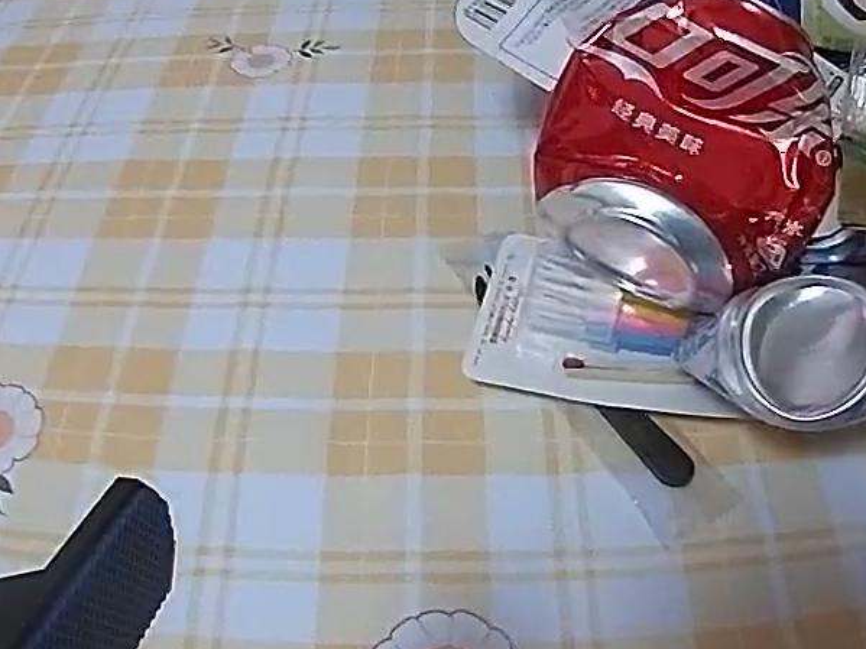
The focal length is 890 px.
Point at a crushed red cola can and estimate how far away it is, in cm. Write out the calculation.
Position in the image: (687, 142)
Endpoints: (623, 284), (762, 4)
Size in pixels = √((762 − 623)² + (284 − 4)²) = 313 px
Actual size ≈ 10.3 cm
Depth = focal length × actual size / size in pixels = 890 × 10.3 / 313 = 29.3 cm
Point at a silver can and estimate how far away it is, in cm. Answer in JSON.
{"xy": [800, 350], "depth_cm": 24.4}
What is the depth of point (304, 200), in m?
0.349
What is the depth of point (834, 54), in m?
0.358
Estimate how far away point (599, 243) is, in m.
0.271
